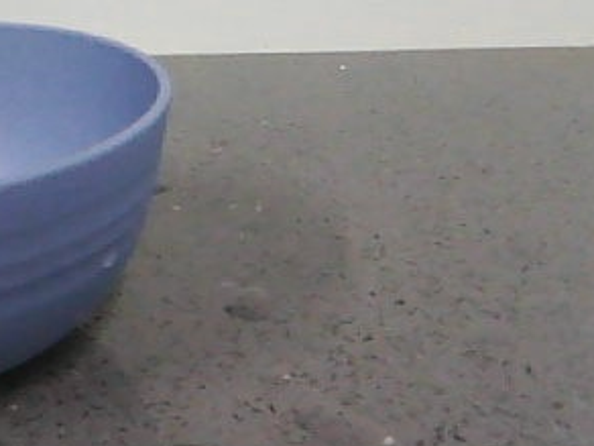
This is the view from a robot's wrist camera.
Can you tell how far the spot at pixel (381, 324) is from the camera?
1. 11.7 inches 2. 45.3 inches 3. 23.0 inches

1.

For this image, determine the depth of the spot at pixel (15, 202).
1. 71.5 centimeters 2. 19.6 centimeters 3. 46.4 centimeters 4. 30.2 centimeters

2.

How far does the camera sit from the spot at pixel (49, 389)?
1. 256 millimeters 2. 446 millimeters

1.

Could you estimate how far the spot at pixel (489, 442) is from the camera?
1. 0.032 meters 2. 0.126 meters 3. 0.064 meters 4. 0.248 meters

4.

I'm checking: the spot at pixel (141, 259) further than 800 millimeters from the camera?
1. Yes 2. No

2.

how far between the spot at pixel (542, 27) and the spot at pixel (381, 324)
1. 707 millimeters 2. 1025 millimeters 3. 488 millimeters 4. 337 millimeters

4.

